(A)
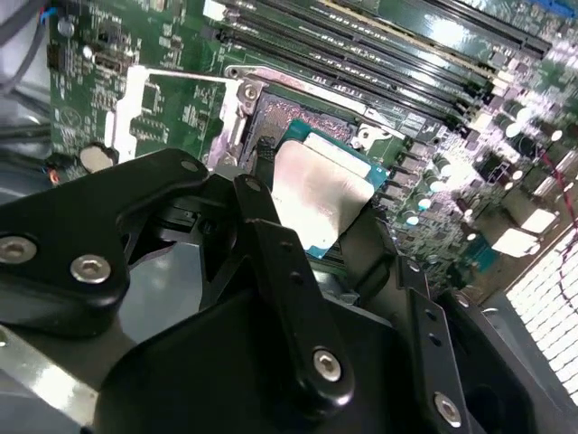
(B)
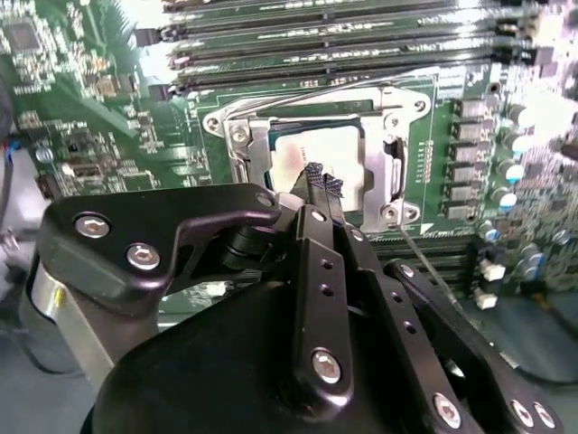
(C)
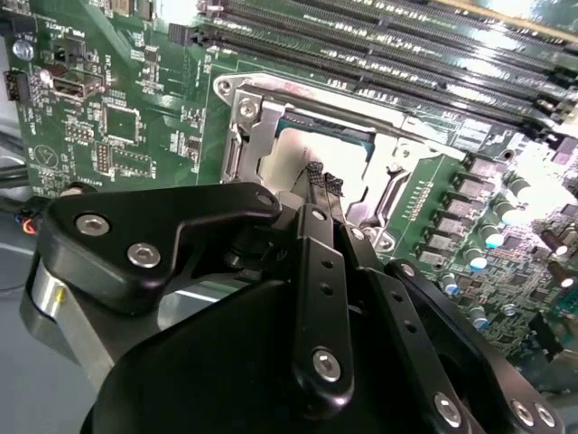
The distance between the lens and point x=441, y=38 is 13.1 cm.
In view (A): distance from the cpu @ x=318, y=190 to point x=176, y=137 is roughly 11.3 cm
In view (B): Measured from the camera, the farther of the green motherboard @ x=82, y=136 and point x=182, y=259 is the green motherboard @ x=82, y=136.
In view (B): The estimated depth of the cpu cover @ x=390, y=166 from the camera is 16.0 cm.
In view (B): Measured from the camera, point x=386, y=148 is 17.0 cm away.
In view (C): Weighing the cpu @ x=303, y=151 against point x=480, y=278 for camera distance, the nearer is the cpu @ x=303, y=151.
